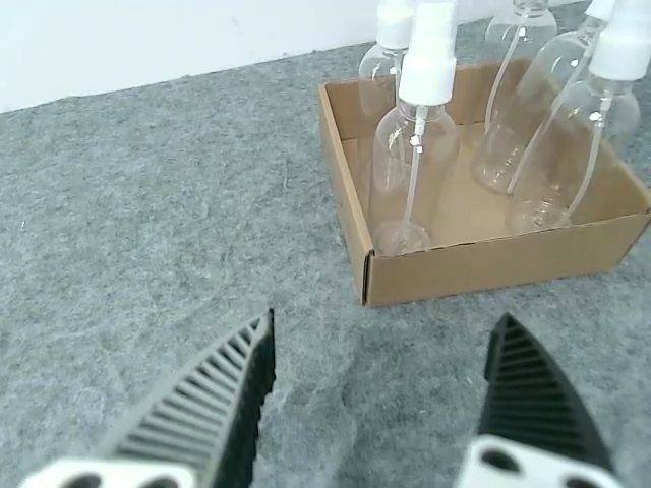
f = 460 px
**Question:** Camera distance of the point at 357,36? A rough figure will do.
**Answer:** 449 millimeters

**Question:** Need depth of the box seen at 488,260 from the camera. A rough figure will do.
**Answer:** 232 millimeters

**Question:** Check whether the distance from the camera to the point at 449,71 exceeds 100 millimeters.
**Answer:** yes

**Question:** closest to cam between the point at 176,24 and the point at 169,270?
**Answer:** the point at 169,270

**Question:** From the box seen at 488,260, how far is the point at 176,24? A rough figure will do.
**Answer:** 342 millimeters

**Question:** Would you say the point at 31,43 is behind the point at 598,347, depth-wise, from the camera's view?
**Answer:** yes

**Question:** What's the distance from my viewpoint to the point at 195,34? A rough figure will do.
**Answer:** 414 millimeters

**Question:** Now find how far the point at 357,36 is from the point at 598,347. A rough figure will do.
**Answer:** 356 millimeters

